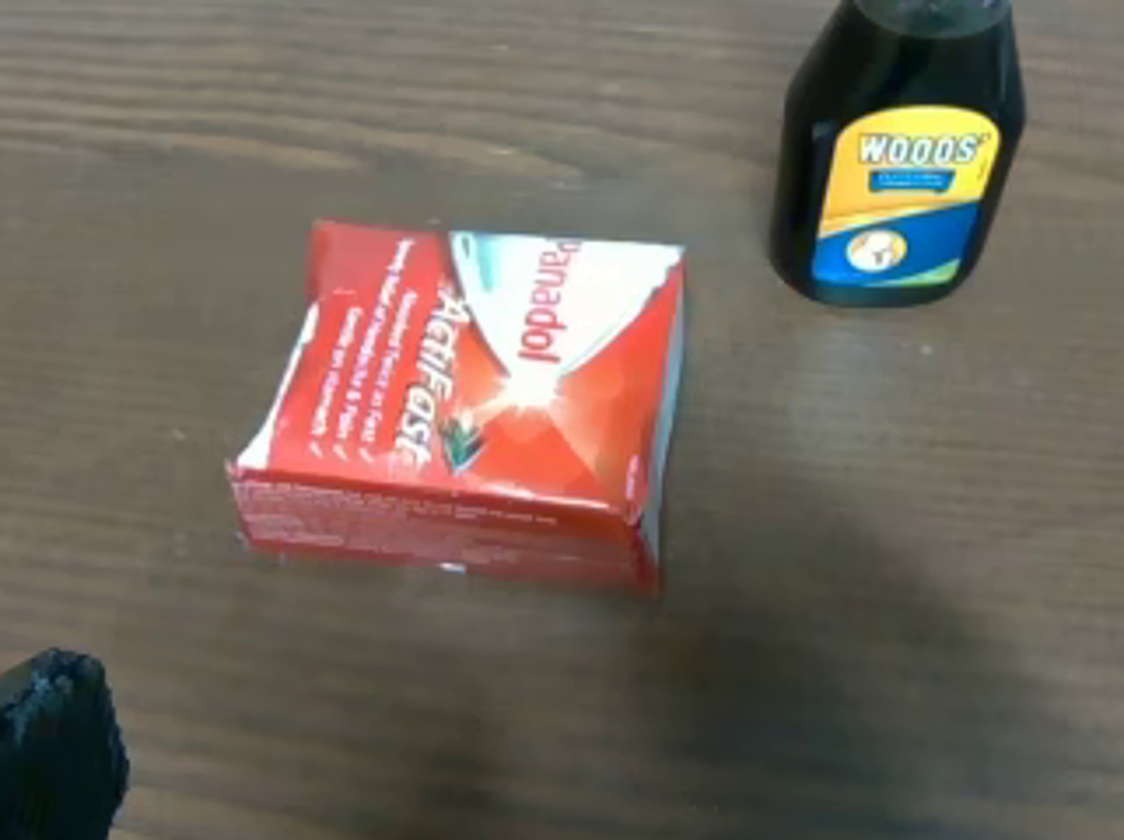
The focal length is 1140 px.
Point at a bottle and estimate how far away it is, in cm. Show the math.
Position in the image: (905, 106)
Opposite edges: (809, 53), (1018, 76)
Size in the image = sqrt((1018 - 809)^2 + (76 - 53)^2) = 210 px
True size: about 4.3 cm
Distance from the camera = focal length * true size / size in the image = 1140 * 4.3 / 210 = 23.3 cm
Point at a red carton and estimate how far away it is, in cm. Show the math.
Position in the image: (460, 442)
Opposite edges: (284, 379), (670, 419)
Size in the image = sqrt((670 - 284)^2 + (419 - 379)^2) = 388 px
True size: about 7.7 cm
Distance from the camera = focal length * true size / size in the image = 1140 * 7.7 / 388 = 22.6 cm
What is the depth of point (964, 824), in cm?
20.4
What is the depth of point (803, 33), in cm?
35.8
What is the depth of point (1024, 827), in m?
0.203
